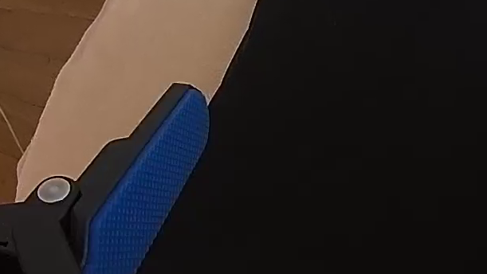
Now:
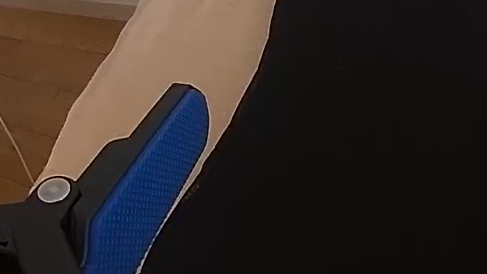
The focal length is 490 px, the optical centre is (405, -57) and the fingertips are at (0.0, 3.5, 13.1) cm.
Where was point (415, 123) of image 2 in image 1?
[413, 84]
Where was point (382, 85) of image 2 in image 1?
[377, 44]
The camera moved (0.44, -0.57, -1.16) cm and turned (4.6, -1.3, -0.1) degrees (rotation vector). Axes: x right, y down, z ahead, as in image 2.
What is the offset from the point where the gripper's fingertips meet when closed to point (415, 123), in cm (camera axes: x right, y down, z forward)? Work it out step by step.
In image 1: (413, 84)
Lens distortion: small
Corrected for the turn = (413, 84) rotated by (-4.6, 1.3, 0.1) degrees = (424, 128)
Shift in x = 424 - 415 = 9 px, too small to triangulate
Depth by eye ≈ 29.2 cm
Right of the camera ≈ 0.6 cm
Down from the camera ≈ 11.2 cm
Offset = (right, down, depth) - fingertips = (0.6, 11.2, 29.2) - (0.0, 3.5, 13.1) = (0.6, 7.7, 16.1) cm
Between the fingers? no
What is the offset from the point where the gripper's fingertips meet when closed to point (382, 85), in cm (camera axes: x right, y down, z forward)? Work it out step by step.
In image 1: (377, 44)
Lens distortion: small
Corrected for the turn = (377, 44) rotated by (-4.6, 1.3, 0.1) degrees = (387, 86)
Shift in x = 387 - 382 = 5 px, too small to triangulate
Depth by eye ≈ 32.0 cm
Right of the camera ≈ -1.6 cm
Down from the camera ≈ 9.6 cm
Offset = (right, down, depth) - fingertips = (-1.6, 9.6, 32.0) - (0.0, 3.5, 13.1) = (-1.6, 6.1, 18.9) cm
Between the fingers? no
